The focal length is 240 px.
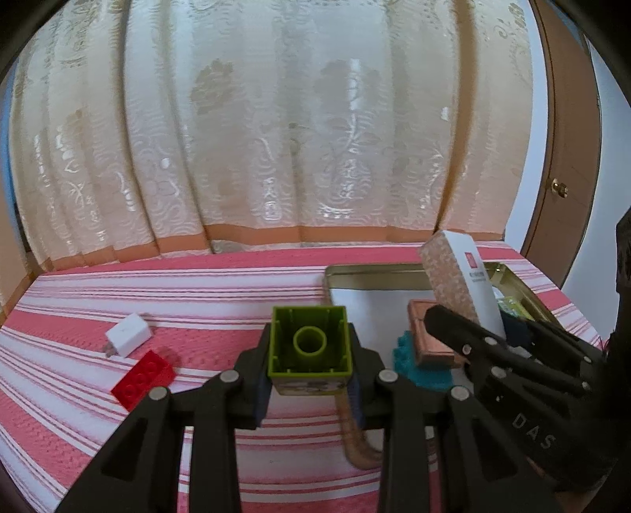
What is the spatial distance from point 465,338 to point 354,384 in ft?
0.207

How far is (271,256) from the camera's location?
372mm

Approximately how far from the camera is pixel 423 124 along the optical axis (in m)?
0.304

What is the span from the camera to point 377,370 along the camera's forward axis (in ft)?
0.269

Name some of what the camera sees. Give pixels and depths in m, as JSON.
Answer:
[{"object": "cream patterned curtain", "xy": [276, 139], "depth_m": 0.285}, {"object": "red flat brick", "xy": [142, 378], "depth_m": 0.158}, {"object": "pink-and-white striped cloth", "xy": [197, 291], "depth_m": 0.293}, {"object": "lime-green toy block", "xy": [310, 344], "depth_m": 0.098}, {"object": "white plug adapter", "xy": [129, 335], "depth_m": 0.194}]

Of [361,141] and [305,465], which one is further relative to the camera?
[361,141]

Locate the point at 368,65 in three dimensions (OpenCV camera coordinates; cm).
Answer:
(8.3, -28.2, 23.7)

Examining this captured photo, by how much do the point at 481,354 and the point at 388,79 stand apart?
35.2 centimetres

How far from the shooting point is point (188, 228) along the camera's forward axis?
33.7 centimetres

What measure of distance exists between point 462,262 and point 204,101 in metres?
0.362

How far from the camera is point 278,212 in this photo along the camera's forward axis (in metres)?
0.357

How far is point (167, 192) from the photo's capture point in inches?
11.46

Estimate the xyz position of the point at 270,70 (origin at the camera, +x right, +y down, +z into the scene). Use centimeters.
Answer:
(-4.9, -25.3, 22.6)

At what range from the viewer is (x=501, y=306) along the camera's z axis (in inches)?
7.87

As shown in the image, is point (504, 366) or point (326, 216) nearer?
point (504, 366)

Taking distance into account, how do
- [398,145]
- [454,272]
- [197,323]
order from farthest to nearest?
[398,145] → [197,323] → [454,272]

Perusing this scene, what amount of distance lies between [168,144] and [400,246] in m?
0.411

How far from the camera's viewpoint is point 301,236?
1.304ft
